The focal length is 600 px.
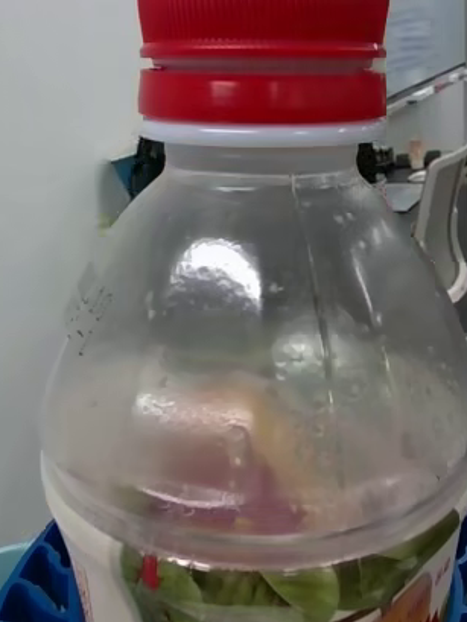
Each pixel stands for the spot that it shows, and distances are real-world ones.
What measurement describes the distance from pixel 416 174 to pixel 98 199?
4.510 ft

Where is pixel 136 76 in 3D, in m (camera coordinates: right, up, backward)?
(-0.310, 0.750, -1.924)

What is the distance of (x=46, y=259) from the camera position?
172.5 centimetres

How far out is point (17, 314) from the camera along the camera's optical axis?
5.477ft

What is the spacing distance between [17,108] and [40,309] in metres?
0.547

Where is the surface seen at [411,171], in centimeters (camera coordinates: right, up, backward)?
(77.8, 61.2, -258.4)

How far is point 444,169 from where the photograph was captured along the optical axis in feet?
6.171

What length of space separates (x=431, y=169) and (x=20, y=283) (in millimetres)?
1261

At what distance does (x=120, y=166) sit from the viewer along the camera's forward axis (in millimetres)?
1871

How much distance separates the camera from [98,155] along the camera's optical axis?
72.21 inches

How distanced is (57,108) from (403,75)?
2.202 m

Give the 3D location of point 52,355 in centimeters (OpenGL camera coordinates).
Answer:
(-53.3, -13.0, -178.7)

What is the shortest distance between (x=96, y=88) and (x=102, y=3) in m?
0.250

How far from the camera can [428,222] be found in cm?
194.0

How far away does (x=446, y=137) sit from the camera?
4269 millimetres

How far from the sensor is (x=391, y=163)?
8.637 feet

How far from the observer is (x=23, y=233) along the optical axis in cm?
164.9

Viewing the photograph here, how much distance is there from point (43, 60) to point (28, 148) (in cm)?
24.4
